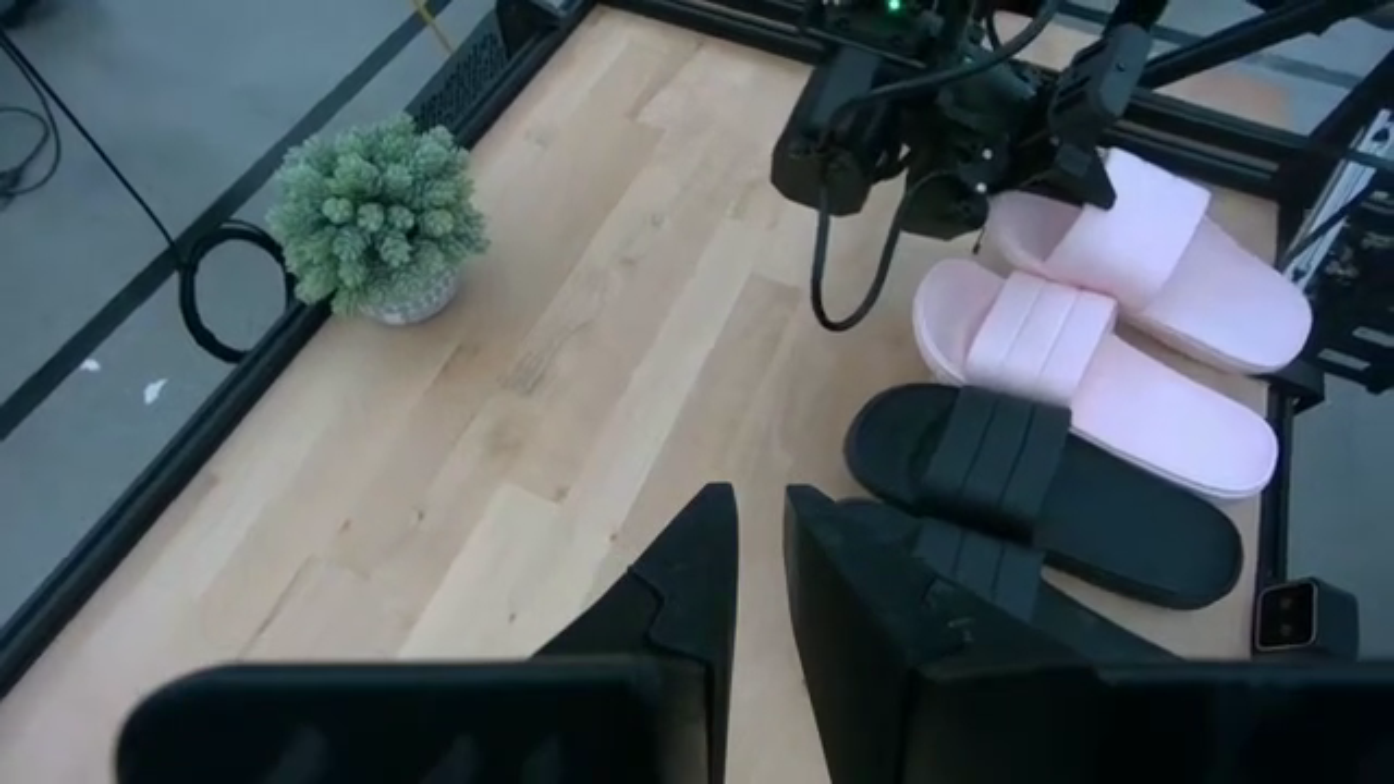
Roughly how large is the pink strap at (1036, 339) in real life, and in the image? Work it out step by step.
Real size ≈ 7.2 cm
Endpoints: (983, 324), (1092, 355)
Size in pixels = √((1092 - 983)² + (355 - 324)²) = 113 px
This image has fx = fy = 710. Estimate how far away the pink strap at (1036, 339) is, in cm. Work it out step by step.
Depth = focal length × real size / size in pixels = 710 × 7.2 / 113 = 45.2 cm
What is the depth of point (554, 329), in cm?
57.7
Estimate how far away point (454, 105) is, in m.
1.11
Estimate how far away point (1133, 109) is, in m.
0.71
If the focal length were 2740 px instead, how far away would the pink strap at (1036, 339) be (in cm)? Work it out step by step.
Depth = focal length × real size / size in pixels = 2740 × 7.2 / 113 = 174.6 cm
